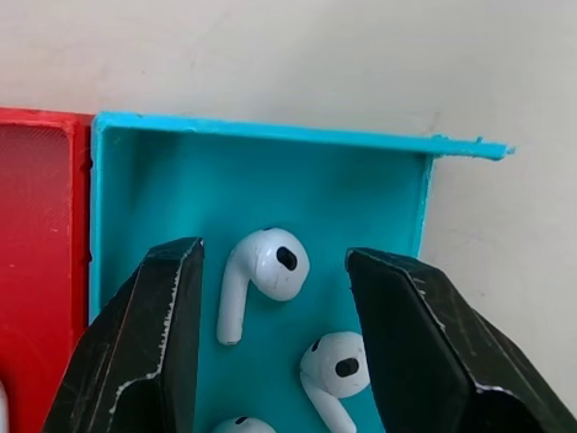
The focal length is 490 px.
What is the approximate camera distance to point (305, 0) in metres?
0.112

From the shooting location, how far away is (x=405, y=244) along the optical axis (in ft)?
0.393

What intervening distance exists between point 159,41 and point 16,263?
6.1 centimetres

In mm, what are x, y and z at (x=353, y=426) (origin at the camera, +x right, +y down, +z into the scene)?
(16, 52, 120)

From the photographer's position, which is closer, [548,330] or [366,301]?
[366,301]

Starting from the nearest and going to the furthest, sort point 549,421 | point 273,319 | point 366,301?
point 549,421 < point 366,301 < point 273,319

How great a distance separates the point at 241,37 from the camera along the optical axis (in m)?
0.111

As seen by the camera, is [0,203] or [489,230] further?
[489,230]

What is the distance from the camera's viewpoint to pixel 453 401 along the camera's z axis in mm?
65

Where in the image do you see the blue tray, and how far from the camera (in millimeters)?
(164, 170), 108 millimeters

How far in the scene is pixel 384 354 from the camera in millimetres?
83

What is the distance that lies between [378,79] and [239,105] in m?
0.033

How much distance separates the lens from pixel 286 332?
117mm

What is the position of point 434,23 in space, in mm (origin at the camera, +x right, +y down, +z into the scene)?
(34, -45, 118)

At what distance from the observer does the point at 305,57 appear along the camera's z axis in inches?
4.49

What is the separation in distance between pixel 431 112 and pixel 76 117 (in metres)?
0.081

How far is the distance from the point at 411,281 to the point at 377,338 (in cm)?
1.5

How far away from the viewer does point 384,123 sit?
12.0cm
